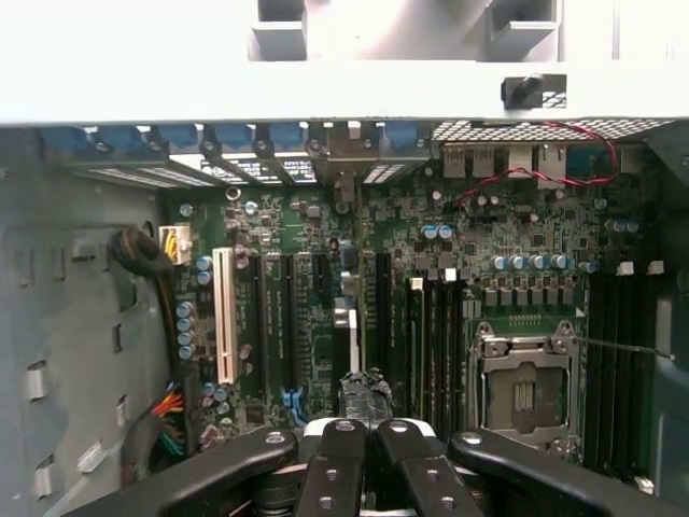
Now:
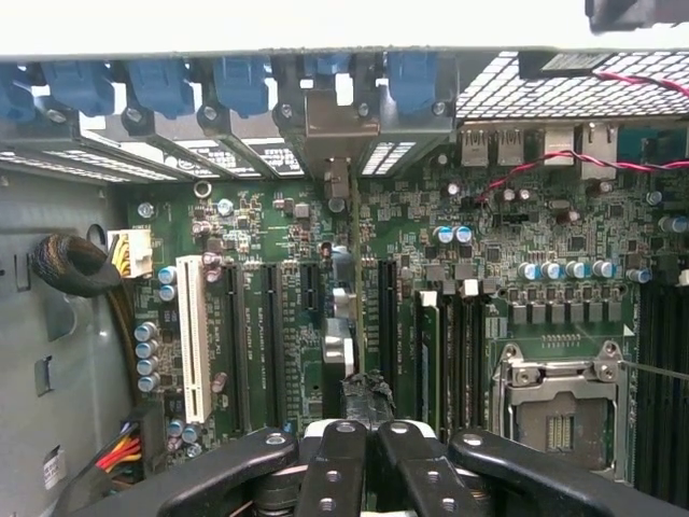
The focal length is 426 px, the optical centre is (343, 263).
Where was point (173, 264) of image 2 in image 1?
[209, 254]
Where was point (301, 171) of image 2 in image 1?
[314, 180]
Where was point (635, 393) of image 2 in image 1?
[585, 364]
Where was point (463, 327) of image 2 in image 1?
[444, 308]
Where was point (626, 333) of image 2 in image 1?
[578, 314]
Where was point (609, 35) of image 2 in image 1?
[516, 111]
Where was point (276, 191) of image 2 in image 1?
[293, 195]
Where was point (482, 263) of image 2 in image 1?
[461, 255]
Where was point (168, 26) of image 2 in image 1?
[255, 104]
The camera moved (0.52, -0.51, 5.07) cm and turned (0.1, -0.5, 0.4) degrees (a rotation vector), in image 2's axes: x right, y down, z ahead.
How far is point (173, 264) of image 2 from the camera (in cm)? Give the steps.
In image 1: (209, 254)
Lens distortion: small
Corrected for the turn = (209, 254) rotated by (-0.1, 0.5, -0.4) degrees = (213, 256)
Shift in x = 213 - 173 = 40 px
Pixels from centre = 213 - 343 = -130 px
Depth = (focal length * move right - pixels from centre * move ahead) / shift = (426 * 0.52 - (-130) * 5.07) / 40 = (221.52 - (-659.1)) / 40 = 880.62 / 40 = 22.0 cm
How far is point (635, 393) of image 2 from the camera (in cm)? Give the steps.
In image 1: (585, 364)
Lens distortion: small
Corrected for the turn = (585, 364) rotated by (-0.1, 0.5, -0.4) degrees = (591, 364)
Shift in x = 591 - 635 = -44 px
Pixels from centre = 591 - 343 = 248 px
Depth = (focal length * move right - pixels from centre * move ahead) / shift = (426 * 0.52 - 248 * 5.07) / (-44) = (221.52 - 1257.36) / (-44) = -1035.84 / (-44) = 23.5 cm
